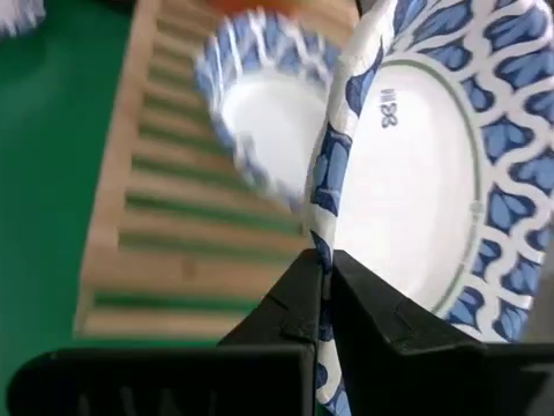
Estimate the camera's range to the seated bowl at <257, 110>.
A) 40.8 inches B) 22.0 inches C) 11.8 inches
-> C) 11.8 inches
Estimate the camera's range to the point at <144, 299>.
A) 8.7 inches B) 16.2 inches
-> A) 8.7 inches
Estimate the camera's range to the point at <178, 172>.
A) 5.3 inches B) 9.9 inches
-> B) 9.9 inches
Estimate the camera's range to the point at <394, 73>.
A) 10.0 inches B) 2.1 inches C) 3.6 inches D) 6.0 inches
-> D) 6.0 inches
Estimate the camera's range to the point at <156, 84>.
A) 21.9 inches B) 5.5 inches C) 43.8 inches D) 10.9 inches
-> D) 10.9 inches
